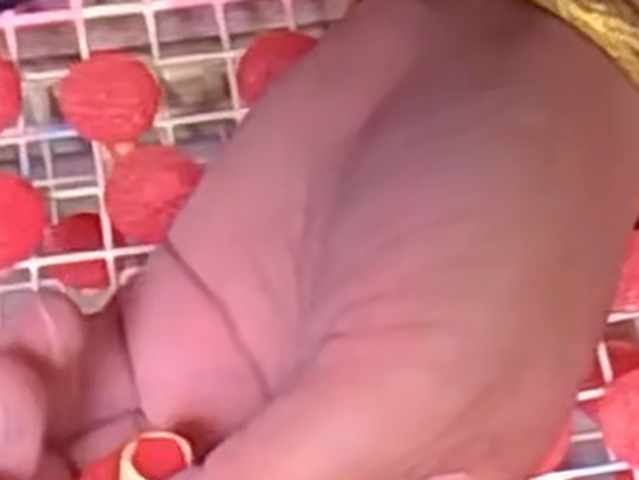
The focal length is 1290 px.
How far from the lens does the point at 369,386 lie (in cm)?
17.5

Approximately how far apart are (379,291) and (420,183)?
0.018 meters

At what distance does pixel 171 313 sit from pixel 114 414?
21mm

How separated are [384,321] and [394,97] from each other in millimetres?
43

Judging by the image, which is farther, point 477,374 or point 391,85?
point 391,85

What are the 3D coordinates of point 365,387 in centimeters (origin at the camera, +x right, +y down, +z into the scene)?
(0.6, 2.0, 17.5)

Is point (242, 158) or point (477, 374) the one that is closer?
point (477, 374)

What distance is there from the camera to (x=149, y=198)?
0.881ft

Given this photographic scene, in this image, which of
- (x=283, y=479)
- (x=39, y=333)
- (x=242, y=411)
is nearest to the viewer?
(x=283, y=479)

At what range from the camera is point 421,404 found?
17.5cm

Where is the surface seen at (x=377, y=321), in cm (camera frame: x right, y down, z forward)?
(0.8, 1.1, 17.7)

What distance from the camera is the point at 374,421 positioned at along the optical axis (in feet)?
0.572

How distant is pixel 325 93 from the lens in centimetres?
22.1

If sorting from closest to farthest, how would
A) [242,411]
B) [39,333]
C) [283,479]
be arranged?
[283,479] → [39,333] → [242,411]

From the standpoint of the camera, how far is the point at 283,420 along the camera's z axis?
0.177 metres

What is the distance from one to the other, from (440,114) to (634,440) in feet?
0.291

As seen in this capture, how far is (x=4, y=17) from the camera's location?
0.984 feet

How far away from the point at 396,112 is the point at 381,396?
48 mm

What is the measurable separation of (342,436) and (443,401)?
0.015 m

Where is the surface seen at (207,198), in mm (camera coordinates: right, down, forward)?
(-20, -7, 234)

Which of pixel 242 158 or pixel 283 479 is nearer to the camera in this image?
pixel 283 479

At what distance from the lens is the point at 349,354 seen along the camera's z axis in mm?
177

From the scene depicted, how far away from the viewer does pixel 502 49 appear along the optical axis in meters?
0.199
